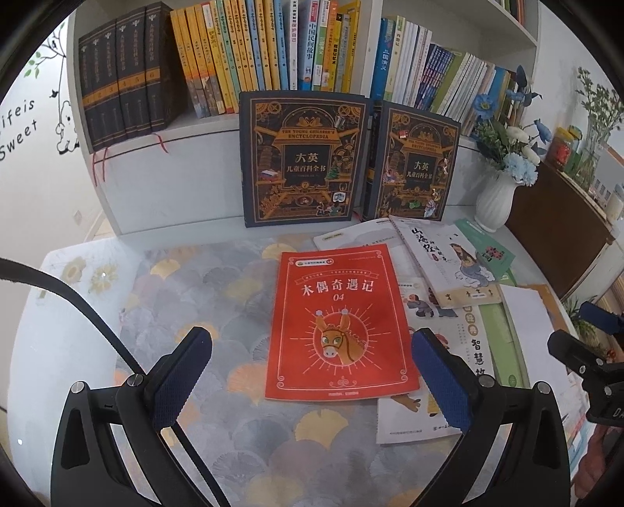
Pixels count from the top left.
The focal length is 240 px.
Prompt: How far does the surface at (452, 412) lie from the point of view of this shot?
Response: The depth is 6.1 centimetres.

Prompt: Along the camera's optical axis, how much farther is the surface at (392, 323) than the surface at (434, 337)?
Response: 17.2 centimetres farther.

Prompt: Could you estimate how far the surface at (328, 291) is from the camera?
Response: The depth is 30.9 centimetres.

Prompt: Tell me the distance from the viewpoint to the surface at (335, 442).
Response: The depth is 19.4 centimetres.

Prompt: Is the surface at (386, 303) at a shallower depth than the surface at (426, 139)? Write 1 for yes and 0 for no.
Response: 1

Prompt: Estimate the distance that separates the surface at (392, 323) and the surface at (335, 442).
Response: I'd say 15.1 centimetres.

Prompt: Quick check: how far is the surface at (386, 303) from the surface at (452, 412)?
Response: Close to 22.7 centimetres.

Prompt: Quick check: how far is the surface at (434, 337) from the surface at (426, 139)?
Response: I get 40.1 centimetres.

